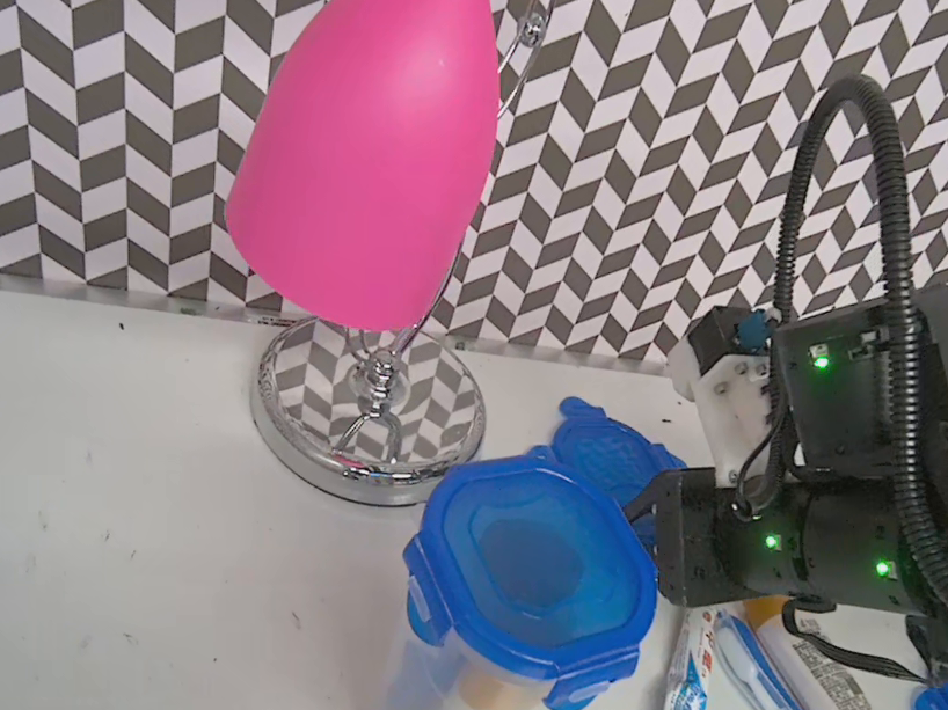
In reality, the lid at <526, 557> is 8.2 cm wide.
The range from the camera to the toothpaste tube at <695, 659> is 44.6 cm.
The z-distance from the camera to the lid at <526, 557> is 27.0 cm.
